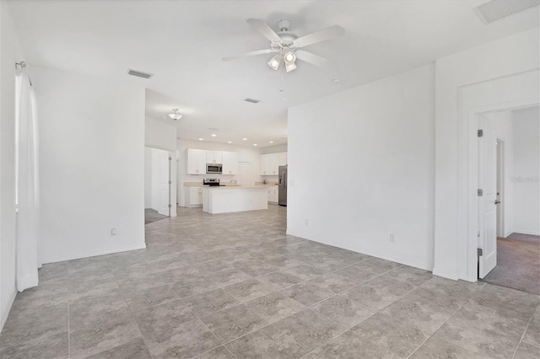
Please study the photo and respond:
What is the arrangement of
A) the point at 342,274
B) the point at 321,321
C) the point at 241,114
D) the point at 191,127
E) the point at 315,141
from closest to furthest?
the point at 321,321 → the point at 342,274 → the point at 315,141 → the point at 241,114 → the point at 191,127

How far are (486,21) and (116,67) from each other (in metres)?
4.51

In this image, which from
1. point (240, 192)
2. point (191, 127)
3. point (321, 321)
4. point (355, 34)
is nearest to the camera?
point (321, 321)

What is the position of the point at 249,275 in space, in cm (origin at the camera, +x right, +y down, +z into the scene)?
(-27, 126, 339)

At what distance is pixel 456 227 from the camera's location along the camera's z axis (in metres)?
3.27

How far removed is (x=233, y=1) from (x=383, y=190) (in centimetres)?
330

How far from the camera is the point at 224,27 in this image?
267 cm

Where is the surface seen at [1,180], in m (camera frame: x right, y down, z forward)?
(-2.29, 0.01, 2.20)

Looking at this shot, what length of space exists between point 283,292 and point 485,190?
2929 millimetres

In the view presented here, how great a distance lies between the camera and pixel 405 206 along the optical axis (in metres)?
3.84

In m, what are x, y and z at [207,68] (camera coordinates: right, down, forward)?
(-0.90, -1.59, 3.69)

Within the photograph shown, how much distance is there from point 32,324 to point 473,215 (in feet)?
15.6

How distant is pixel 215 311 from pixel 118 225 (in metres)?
2.82

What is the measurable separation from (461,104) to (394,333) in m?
2.86

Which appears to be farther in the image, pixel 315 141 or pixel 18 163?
pixel 315 141

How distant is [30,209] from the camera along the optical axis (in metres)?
3.04

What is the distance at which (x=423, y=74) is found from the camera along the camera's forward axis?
362 cm

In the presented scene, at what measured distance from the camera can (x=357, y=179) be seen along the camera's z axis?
176 inches

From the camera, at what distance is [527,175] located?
5.76m

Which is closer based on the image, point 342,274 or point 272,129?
point 342,274

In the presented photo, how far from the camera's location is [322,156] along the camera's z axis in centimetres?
509

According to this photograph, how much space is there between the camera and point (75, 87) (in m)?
3.96

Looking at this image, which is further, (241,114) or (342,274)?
(241,114)
